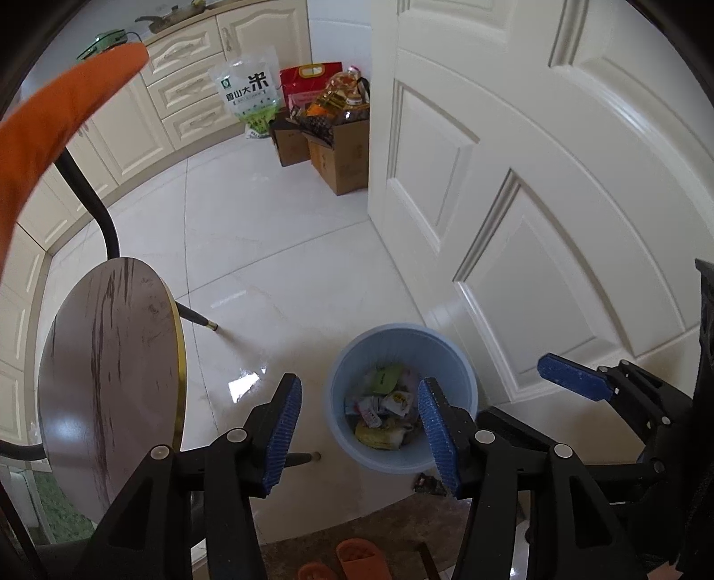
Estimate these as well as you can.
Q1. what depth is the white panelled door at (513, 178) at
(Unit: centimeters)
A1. 25.6

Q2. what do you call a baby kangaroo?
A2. a joey

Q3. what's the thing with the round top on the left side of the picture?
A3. it looks like a small table or stool with a marbled brown top and a gold edge.

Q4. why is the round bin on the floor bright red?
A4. it isn't red, the round bin is a light blue-grey.

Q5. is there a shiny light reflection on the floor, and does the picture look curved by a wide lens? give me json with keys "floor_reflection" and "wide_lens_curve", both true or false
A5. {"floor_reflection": true, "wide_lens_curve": true}

